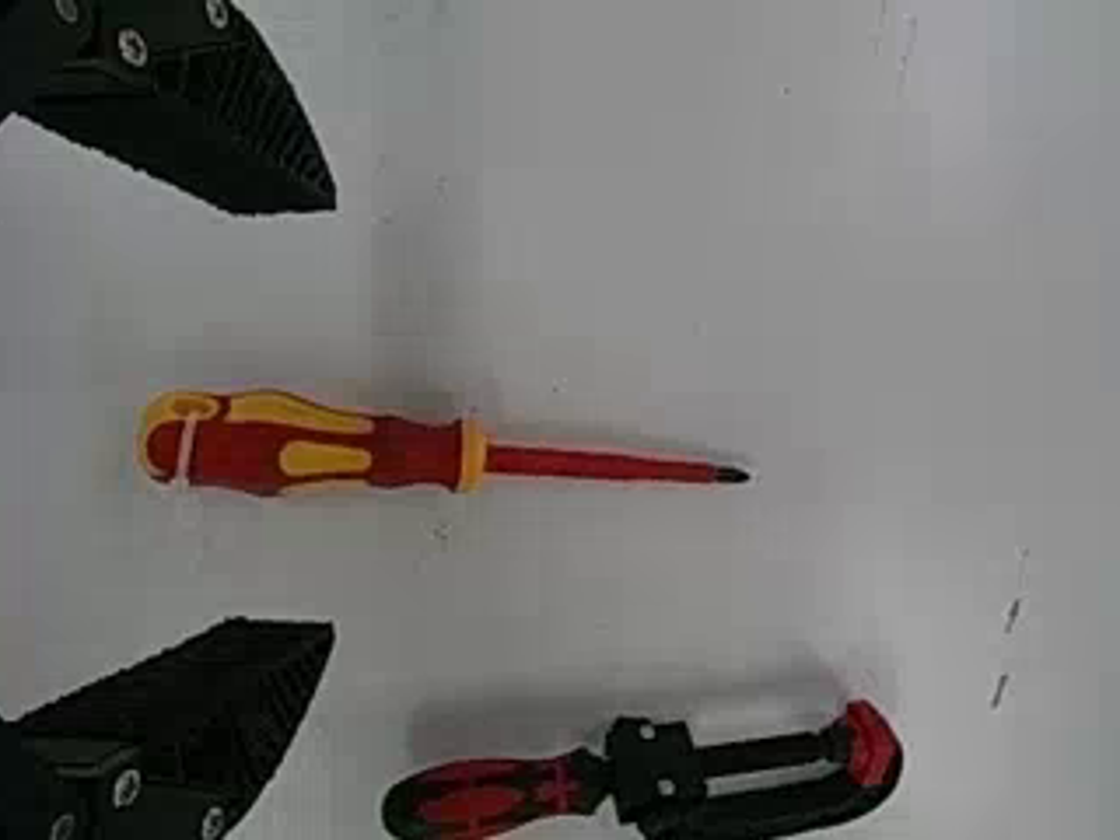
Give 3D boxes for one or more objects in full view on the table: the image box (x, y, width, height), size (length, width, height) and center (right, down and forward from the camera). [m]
1. red yellow screwdriver: [136, 392, 613, 105], [0.185, 0.028, 0.032], [-0.030, 0.008, 0.251] m

